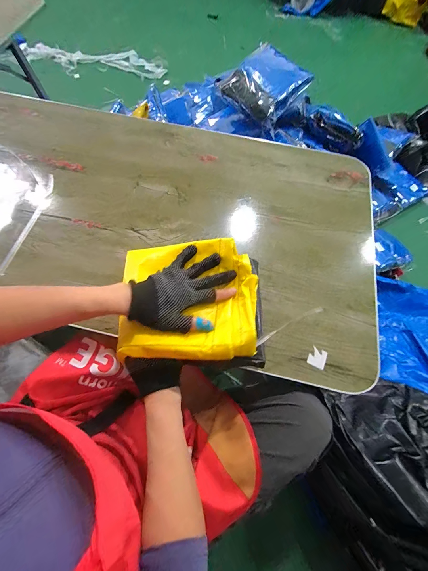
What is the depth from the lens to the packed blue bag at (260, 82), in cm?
78.1
